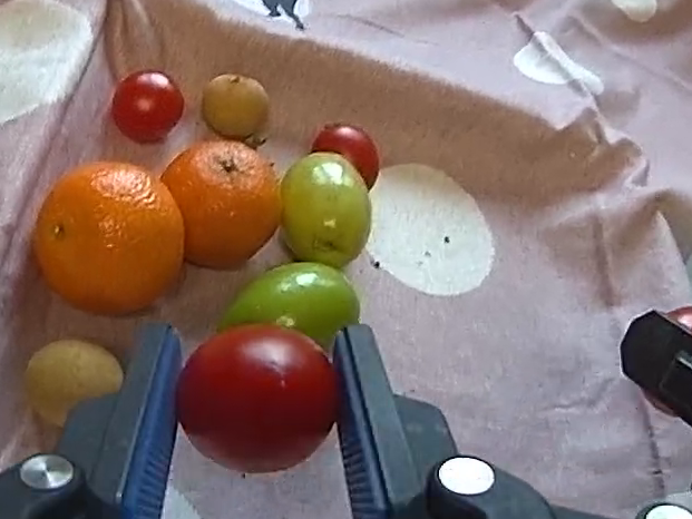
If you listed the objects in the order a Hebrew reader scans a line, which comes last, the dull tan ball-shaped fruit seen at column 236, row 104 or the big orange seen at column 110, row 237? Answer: the big orange
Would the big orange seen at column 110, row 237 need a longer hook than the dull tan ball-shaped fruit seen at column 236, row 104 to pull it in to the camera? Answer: no
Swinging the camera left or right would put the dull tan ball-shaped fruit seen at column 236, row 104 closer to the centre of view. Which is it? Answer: left
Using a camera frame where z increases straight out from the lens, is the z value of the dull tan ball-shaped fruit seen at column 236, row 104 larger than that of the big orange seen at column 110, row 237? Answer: yes
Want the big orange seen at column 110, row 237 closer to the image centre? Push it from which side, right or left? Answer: left
